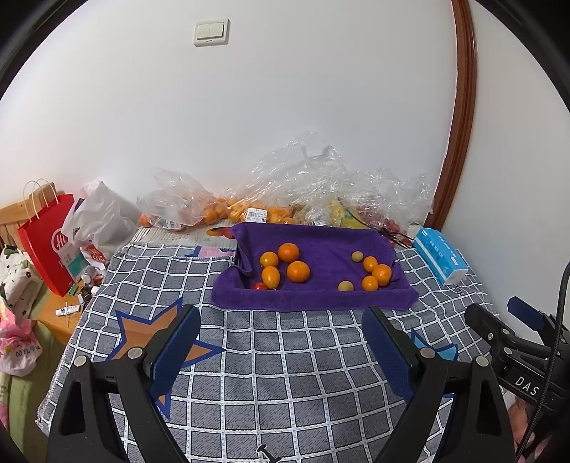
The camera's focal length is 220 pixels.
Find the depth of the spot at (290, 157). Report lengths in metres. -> I'd say 0.489 m.
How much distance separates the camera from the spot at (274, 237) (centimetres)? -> The camera is 49.1 cm from the spot at (274, 237).
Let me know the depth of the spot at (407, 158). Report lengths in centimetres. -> 57.1 cm from the camera.
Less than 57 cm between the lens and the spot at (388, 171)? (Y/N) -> Y
